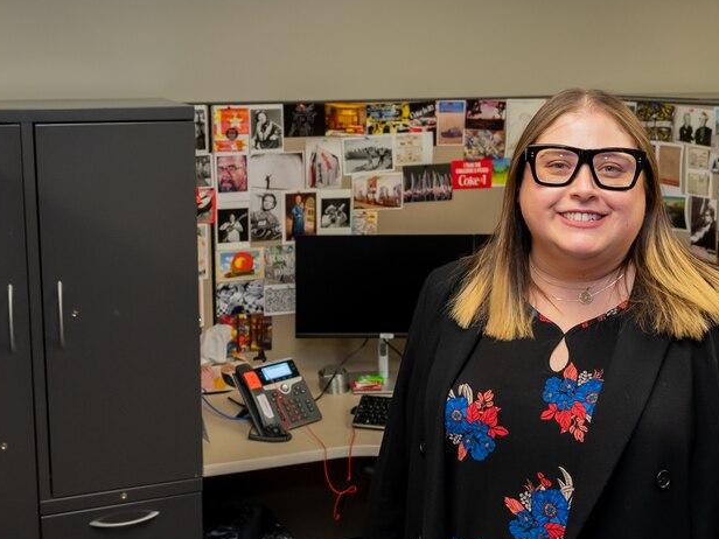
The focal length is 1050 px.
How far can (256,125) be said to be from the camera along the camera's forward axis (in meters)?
3.09

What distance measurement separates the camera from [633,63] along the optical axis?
351 centimetres

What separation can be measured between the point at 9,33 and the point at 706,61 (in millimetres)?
2281

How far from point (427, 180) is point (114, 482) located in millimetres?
1366

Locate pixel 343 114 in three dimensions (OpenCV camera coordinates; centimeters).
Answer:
(-5, -47, 317)

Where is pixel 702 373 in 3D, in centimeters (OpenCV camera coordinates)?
(48, 15, 148)

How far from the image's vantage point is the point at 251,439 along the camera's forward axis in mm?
2813

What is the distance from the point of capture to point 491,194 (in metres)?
3.35

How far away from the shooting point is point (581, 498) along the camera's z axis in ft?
4.78

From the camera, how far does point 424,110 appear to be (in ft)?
10.7

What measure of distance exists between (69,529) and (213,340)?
82cm

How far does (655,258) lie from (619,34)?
2.11 meters

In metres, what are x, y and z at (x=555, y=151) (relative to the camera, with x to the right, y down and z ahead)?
(0.29, -0.18, 1.55)

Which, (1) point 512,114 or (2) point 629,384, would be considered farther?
(1) point 512,114

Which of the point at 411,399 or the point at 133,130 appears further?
the point at 133,130

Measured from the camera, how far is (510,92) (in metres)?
3.37

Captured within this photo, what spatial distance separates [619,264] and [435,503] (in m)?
0.46

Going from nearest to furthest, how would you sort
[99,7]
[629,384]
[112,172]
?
1. [629,384]
2. [112,172]
3. [99,7]

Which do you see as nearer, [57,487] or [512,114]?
[57,487]

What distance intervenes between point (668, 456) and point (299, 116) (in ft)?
6.31

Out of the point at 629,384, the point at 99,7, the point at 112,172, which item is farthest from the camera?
the point at 99,7

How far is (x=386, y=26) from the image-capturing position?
3228 millimetres

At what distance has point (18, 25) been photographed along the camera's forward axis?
285 centimetres
